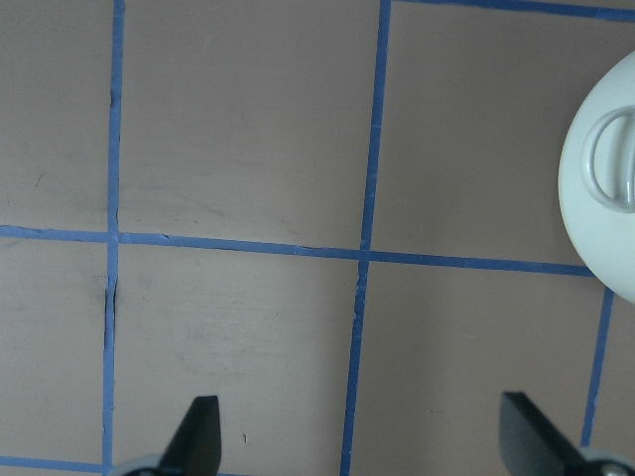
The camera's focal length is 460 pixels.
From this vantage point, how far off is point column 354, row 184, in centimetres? It's roughly 43.3 cm from the lens.
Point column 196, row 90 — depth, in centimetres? 42.3 cm.
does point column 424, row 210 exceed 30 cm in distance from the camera Yep.
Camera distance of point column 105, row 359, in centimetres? 45.3 cm, roughly.
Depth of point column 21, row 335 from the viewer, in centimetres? Looks like 45.0 cm.
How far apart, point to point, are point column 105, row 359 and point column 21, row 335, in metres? Best guess: 0.086 m.
